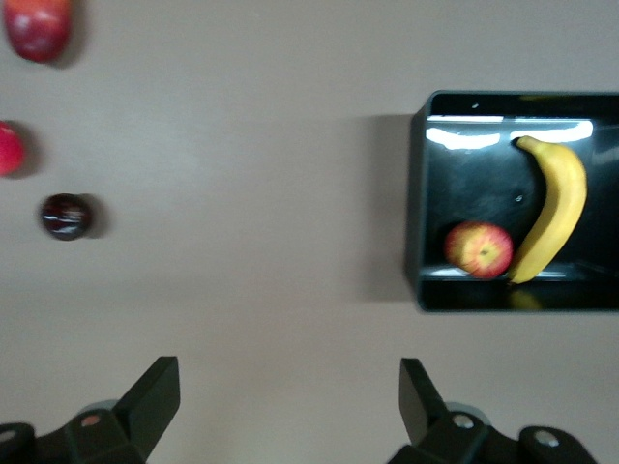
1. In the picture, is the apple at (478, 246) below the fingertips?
no
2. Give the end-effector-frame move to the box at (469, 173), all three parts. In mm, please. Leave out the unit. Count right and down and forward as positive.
(217, -116, 342)
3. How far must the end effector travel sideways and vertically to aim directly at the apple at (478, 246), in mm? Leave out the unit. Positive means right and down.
(206, -26)
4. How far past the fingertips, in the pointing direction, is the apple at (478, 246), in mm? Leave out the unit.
282
